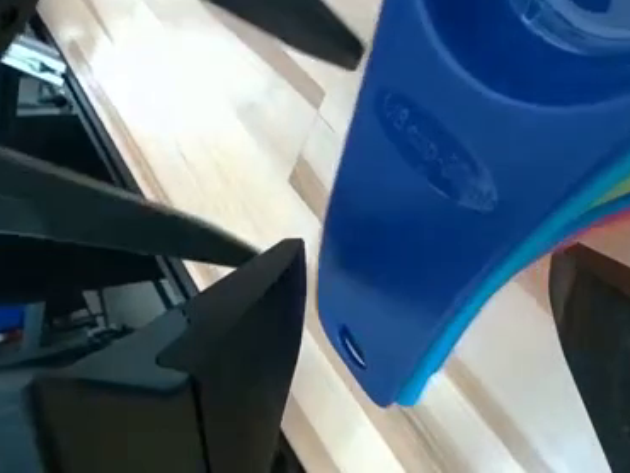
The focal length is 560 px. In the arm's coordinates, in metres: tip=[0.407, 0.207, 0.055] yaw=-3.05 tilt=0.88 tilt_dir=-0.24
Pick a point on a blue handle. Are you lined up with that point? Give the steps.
Blue handle: pixel (414, 184)
Where the gripper would land if it went straight down: (433, 266)
Offset right in the image: about 0.007 m (measured parallel to the ground, though from here the point appears left of the landing spot)
Offset up in the image: about 0.017 m
Image right, in the arm's axes = (cos(yaw), sin(yaw)) = (cos(-3.05), sin(-3.05)) = (-0.996, -0.091)
Image up, in the arm's axes = (-sin(yaw), cos(yaw)) = (0.091, -0.996)
Move = offset right * image right + offset up * image up = 0.007 * (-0.996, -0.091) + 0.017 * (0.091, -0.996) = (-0.005, -0.018) m
Goal = tip + move = (0.407, 0.207) + (-0.005, -0.018) = (0.402, 0.189) m
Distance to move = sqrt((-0.005)^2 + (-0.018)^2) = 0.019 m
Lined up (within 0.02 m)? 0.019 < 0.02, so yes
